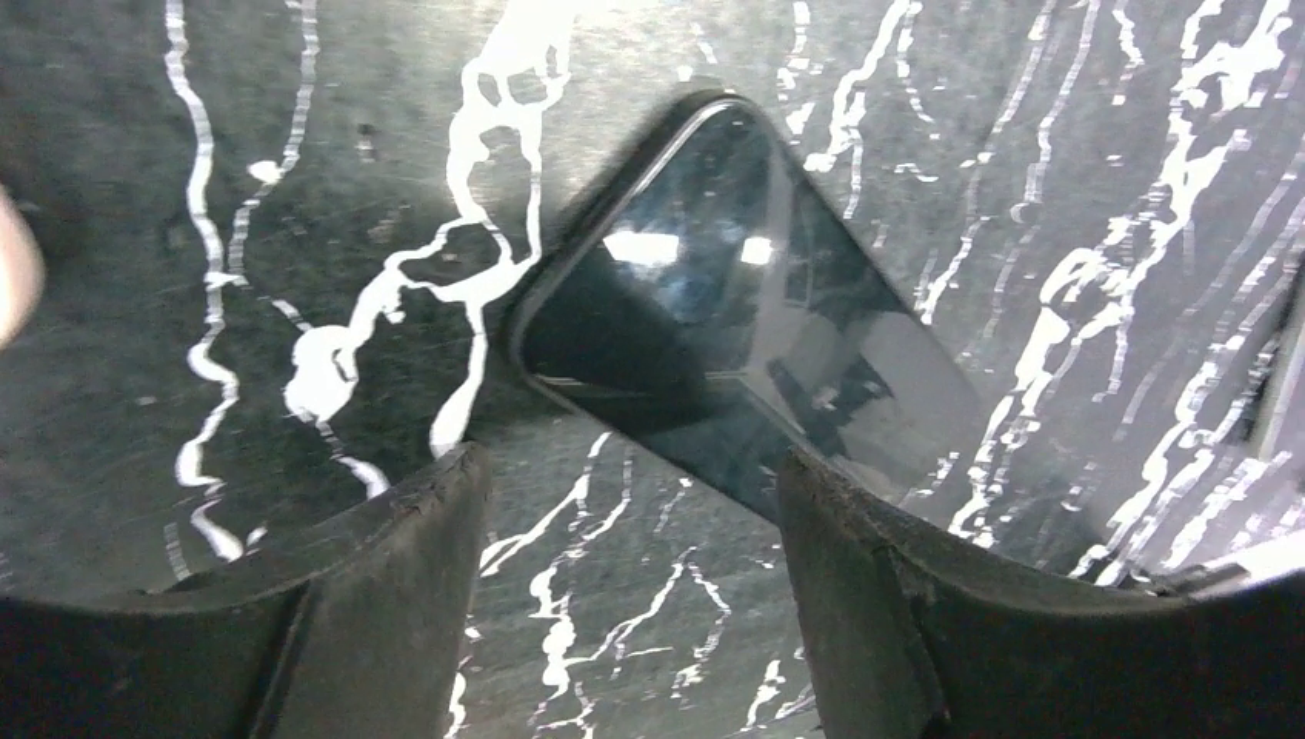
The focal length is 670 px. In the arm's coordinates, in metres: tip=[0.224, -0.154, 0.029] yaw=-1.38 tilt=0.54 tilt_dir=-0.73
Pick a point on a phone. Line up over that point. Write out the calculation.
Phone: pixel (713, 327)
Where the gripper would land: (609, 426)
Error right in the image ≈ 0.027 m
Error up in the image ≈ 0.021 m
Image right, in the arm's axes = (cos(yaw), sin(yaw)) = (cos(-1.38), sin(-1.38)) = (0.190, -0.982)
Image up, in the arm's axes = (-sin(yaw), cos(yaw)) = (0.982, 0.190)
Move = error right × image right + error up × image up = 0.027 × (0.190, -0.982) + 0.021 × (0.982, 0.190) = (0.026, -0.023) m
Goal = tip + move = (0.224, -0.154) + (0.026, -0.023) = (0.250, -0.177) m
Distance to move = √(0.026² + (-0.023)²) = 0.035 m
Lined up to begin with (within 0.02 m)? 0.035 ≥ 0.02, so no
